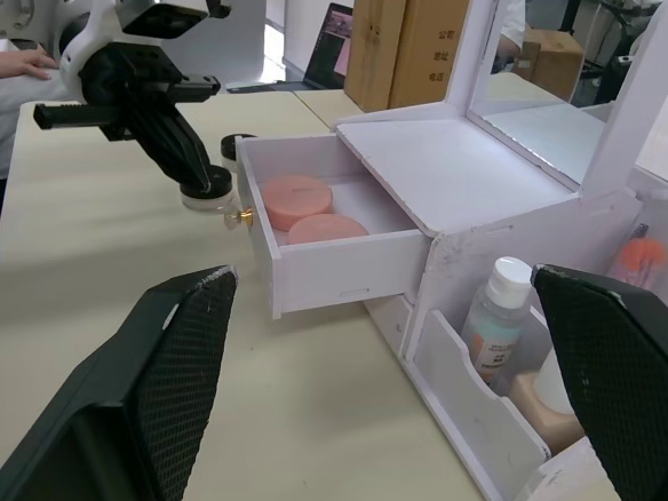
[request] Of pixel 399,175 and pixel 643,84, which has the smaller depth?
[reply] Pixel 643,84
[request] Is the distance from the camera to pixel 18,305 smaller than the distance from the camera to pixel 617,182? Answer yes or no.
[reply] No
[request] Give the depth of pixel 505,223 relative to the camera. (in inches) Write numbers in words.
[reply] Ten inches
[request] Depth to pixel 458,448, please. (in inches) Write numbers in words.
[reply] Ten inches
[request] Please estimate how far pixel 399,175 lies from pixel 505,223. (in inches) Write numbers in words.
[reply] Three inches
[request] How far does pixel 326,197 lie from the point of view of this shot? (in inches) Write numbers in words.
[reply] Thirteen inches
